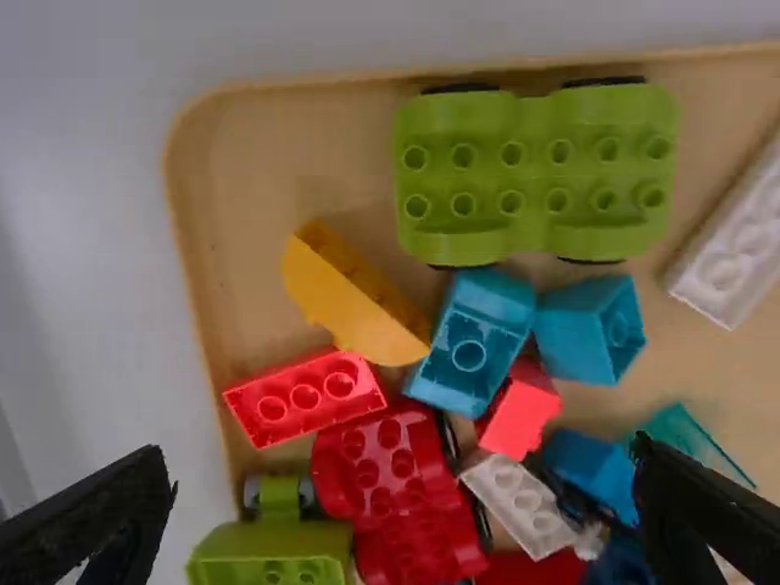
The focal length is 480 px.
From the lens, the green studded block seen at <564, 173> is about 16.2 cm away.
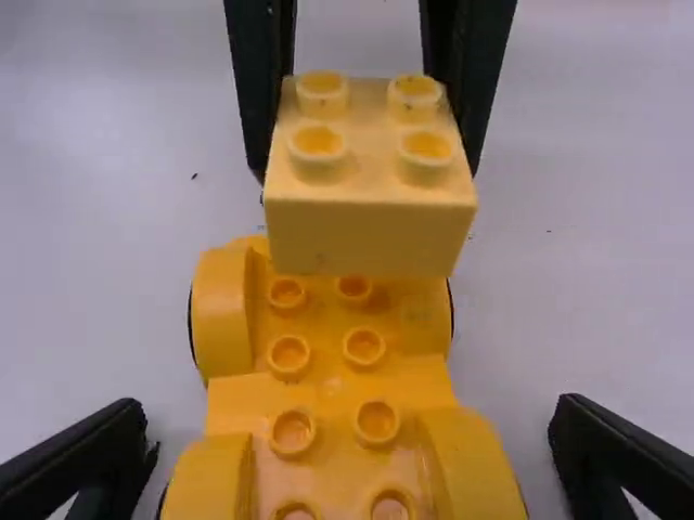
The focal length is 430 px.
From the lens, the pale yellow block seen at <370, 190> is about 6.5 cm away.
